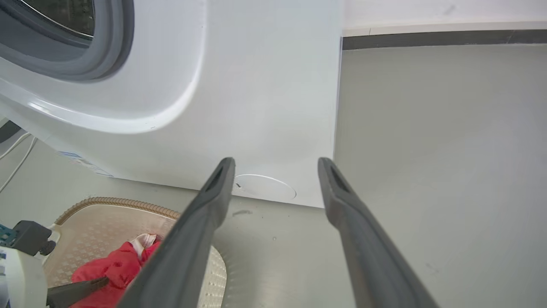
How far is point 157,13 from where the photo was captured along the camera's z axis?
0.542 ft

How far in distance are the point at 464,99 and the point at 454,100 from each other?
0.02 meters

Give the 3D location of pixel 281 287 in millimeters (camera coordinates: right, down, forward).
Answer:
(16, 232, 353)

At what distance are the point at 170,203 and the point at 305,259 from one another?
0.32 meters

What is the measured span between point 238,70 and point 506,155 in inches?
21.95

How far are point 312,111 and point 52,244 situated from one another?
458 millimetres

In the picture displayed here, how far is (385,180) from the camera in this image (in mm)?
427

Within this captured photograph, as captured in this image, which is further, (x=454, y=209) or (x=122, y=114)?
(x=454, y=209)

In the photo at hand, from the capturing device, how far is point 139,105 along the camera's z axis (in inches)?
10.80

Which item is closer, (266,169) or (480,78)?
(266,169)

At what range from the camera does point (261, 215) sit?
1.424 ft

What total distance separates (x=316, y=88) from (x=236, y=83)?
68 mm

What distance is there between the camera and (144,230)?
1.345ft

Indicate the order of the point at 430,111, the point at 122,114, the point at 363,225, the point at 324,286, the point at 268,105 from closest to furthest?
1. the point at 363,225
2. the point at 268,105
3. the point at 122,114
4. the point at 324,286
5. the point at 430,111

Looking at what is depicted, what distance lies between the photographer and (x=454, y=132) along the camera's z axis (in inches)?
17.92

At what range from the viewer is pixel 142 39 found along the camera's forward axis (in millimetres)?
190

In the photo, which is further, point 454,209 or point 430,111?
point 430,111

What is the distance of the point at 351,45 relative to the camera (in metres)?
0.71

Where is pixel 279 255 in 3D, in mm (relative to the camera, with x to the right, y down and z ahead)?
(13, 191, 384)

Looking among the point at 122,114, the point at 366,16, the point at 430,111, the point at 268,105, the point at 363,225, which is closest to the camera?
the point at 363,225

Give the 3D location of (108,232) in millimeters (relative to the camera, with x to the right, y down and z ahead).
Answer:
(-319, 159, 397)

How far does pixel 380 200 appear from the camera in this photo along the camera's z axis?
15.97 inches

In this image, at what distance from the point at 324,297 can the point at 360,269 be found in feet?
1.12
